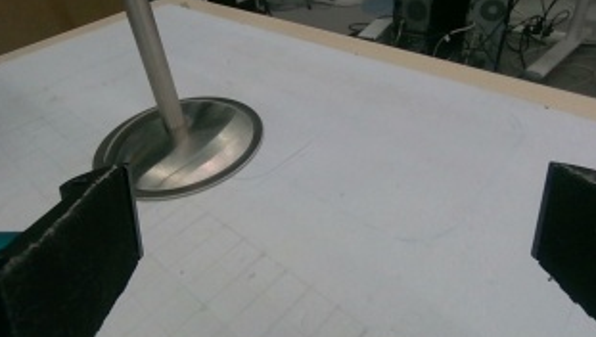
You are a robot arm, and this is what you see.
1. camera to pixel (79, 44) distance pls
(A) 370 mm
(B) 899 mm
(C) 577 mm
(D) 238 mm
(C)
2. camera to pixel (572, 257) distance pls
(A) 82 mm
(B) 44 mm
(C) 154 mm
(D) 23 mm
(A)
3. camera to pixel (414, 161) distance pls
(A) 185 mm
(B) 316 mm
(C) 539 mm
(B)
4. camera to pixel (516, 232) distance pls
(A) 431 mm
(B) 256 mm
(B)
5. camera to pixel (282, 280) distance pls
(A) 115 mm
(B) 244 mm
(B)
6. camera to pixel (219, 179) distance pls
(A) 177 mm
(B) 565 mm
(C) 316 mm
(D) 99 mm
(C)
